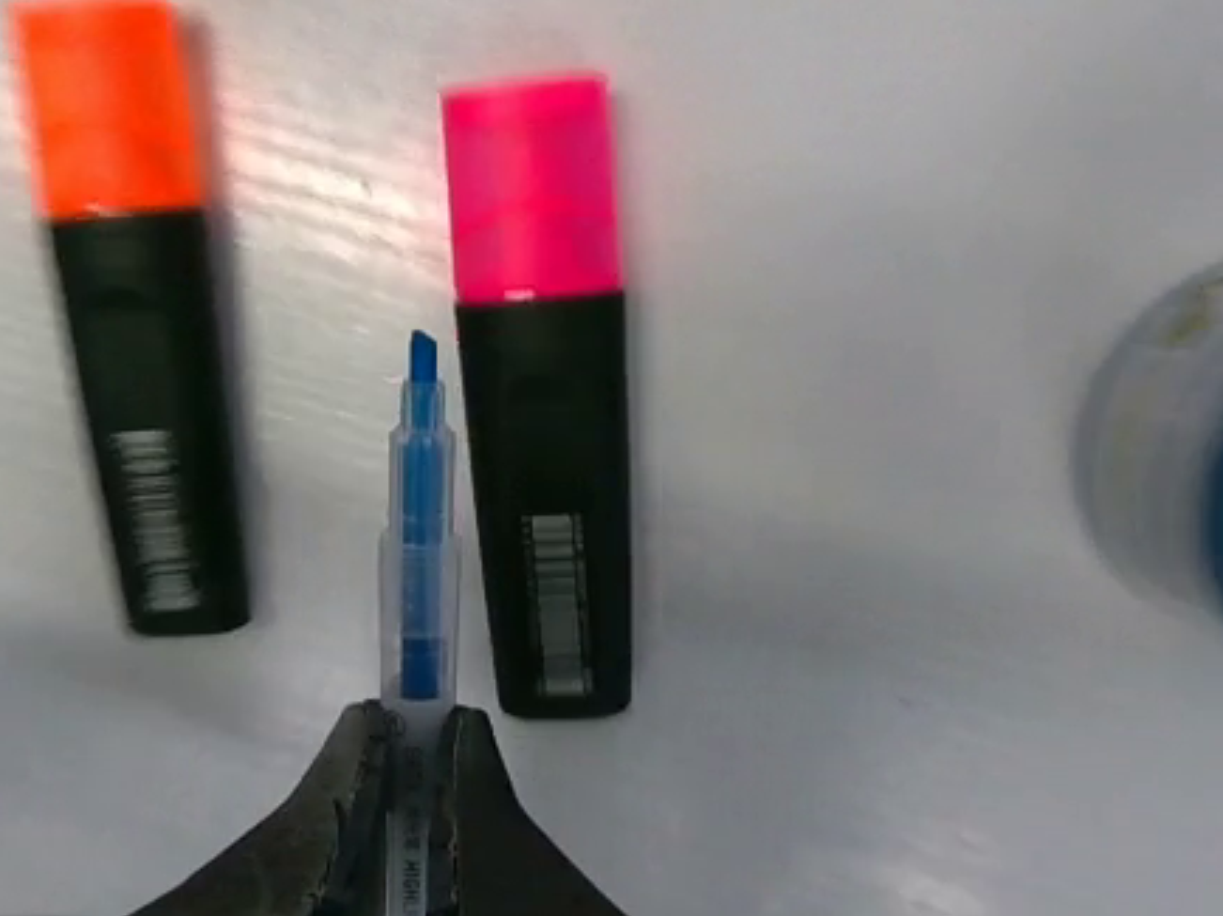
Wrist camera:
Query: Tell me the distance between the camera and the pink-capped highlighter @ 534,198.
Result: From where the picture was taken, the pink-capped highlighter @ 534,198 is about 16.9 cm away.
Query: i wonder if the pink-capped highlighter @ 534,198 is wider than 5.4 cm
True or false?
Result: False.
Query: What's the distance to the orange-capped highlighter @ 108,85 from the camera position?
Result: In camera coordinates, the orange-capped highlighter @ 108,85 has a depth of 17.2 cm.
